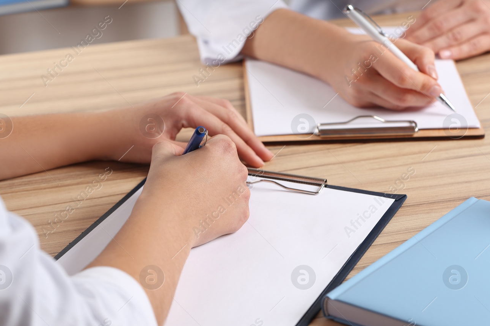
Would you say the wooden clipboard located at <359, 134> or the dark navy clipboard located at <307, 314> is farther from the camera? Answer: wooden clipboard
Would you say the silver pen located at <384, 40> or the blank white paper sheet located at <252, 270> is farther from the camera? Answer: silver pen
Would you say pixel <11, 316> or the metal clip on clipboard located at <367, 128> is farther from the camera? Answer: metal clip on clipboard located at <367, 128>
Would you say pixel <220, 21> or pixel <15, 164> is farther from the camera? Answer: pixel <220, 21>
